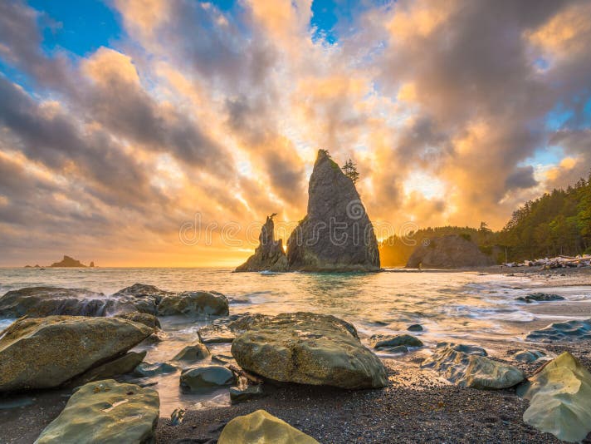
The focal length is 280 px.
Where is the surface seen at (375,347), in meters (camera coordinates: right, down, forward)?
(1.53, 2.39, 5.31)

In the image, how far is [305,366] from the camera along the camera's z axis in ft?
10.9

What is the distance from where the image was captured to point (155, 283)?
87.1 ft

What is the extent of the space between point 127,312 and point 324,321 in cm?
644

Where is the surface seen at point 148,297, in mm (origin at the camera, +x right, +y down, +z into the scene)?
(-5447, 2799, 10689)

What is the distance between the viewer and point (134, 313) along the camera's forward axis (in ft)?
24.4

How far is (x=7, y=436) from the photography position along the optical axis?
2647mm

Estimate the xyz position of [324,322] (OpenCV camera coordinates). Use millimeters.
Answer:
(561, 1931, 5427)

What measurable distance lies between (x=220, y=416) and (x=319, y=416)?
3.30 feet

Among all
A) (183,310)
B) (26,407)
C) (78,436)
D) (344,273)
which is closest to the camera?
(78,436)

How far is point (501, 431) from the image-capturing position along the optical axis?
88.3 inches

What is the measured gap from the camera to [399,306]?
423 inches

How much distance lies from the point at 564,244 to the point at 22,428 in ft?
275

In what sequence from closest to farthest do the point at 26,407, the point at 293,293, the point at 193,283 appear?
the point at 26,407, the point at 293,293, the point at 193,283

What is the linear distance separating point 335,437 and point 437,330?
539cm

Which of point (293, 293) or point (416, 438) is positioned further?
point (293, 293)

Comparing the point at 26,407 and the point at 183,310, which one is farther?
the point at 183,310

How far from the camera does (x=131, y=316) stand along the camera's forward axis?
7.20 meters

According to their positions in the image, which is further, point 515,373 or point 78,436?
point 515,373

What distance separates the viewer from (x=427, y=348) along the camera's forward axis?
519 cm

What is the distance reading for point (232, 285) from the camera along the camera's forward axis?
77.0 feet

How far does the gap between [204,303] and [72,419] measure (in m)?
7.66

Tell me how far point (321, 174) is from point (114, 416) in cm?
7011
